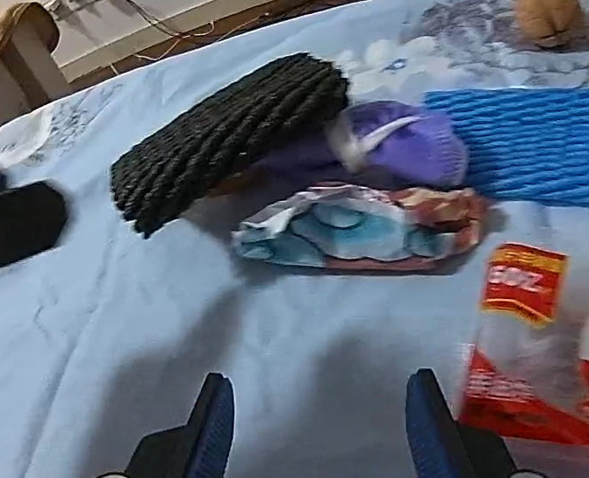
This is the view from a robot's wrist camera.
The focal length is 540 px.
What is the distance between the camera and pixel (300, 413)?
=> 164 mm
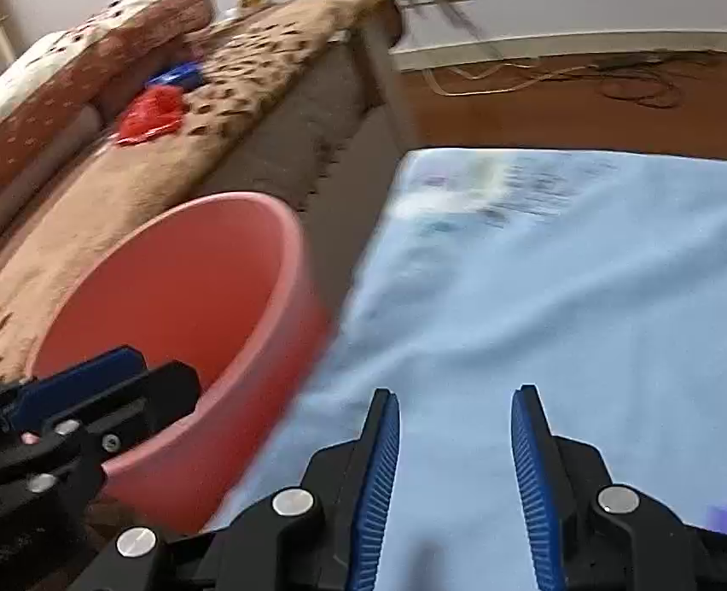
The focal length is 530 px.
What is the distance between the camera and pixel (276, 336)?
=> 247 mm
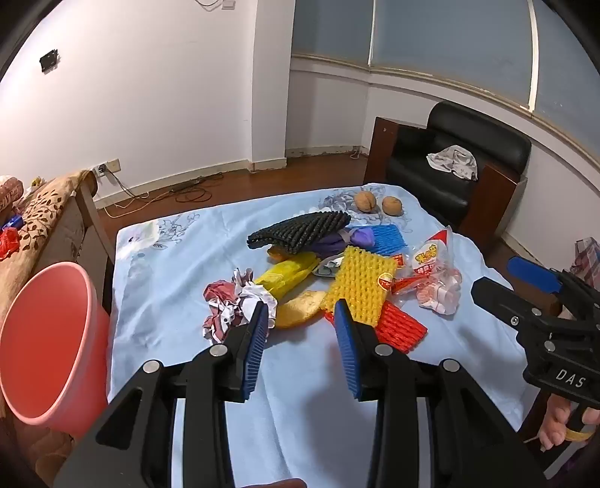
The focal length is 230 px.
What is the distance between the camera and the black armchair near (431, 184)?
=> 984 mm
